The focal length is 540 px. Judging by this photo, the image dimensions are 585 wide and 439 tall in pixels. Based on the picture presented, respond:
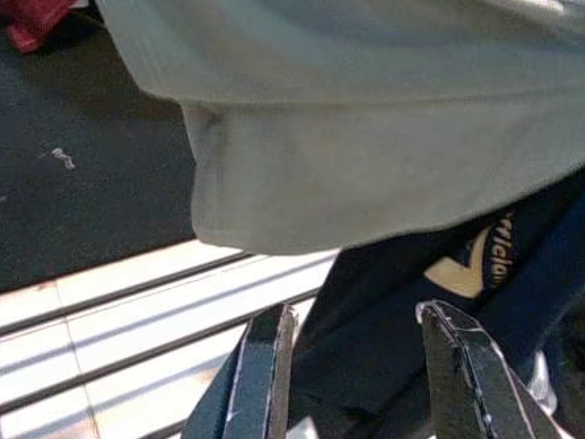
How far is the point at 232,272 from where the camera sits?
0.98 m

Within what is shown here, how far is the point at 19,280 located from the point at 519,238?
0.83 m

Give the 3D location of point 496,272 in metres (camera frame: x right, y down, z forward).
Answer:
(0.141, 0.037, 0.360)

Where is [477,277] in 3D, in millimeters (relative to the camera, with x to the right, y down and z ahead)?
(132, 42, 372)

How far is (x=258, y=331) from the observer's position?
9.5 centimetres

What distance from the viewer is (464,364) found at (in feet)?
0.28

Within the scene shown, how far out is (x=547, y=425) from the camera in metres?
0.07

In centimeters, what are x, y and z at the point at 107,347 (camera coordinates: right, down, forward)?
(-29.4, 20.5, 86.3)

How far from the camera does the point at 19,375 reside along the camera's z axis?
2.676 ft

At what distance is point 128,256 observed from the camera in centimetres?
96.4

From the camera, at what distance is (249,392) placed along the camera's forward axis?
3.18 inches

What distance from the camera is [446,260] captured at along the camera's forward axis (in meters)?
0.39

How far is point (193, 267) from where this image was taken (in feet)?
3.17
